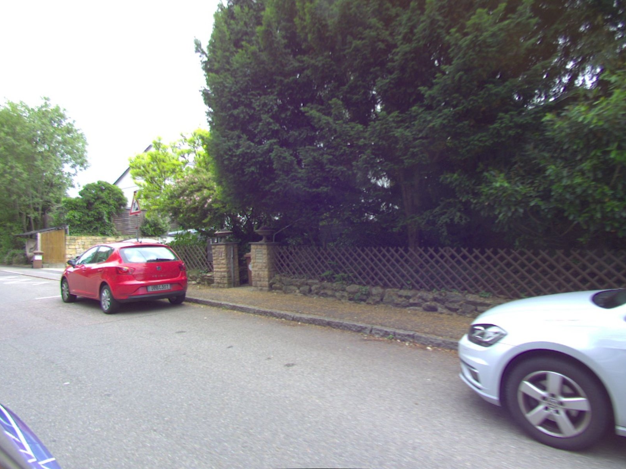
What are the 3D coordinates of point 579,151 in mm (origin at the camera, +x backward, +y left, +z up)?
(-5340, -3730, 1131)

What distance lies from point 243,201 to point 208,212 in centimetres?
307

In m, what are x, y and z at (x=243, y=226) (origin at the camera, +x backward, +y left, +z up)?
(-15.21, 2.68, 0.30)

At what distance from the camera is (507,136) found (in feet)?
17.9

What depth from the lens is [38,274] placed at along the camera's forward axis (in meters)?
17.3

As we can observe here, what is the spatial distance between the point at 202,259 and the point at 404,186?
699 cm

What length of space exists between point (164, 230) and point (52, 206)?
6539 mm

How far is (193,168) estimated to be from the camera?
13.1 m

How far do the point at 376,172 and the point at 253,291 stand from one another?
4.56 m

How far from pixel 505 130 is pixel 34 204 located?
30.7 m

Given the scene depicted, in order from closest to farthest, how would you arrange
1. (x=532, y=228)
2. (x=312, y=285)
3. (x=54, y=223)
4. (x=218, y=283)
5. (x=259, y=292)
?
1. (x=532, y=228)
2. (x=312, y=285)
3. (x=259, y=292)
4. (x=218, y=283)
5. (x=54, y=223)

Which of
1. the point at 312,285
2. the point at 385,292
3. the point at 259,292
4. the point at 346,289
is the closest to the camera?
the point at 385,292

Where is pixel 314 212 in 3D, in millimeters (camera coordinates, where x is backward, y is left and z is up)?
(-8164, -45, 452)

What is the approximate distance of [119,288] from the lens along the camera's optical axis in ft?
25.4

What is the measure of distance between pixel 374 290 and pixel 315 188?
2233mm

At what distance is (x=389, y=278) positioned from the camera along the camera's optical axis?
760 centimetres

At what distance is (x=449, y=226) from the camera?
24.7 feet

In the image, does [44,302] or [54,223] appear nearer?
[44,302]

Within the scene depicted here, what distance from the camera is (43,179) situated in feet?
79.8

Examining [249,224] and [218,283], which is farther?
[249,224]

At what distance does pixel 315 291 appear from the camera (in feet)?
28.4

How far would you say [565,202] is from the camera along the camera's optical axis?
5331 millimetres

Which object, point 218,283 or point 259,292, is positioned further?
point 218,283
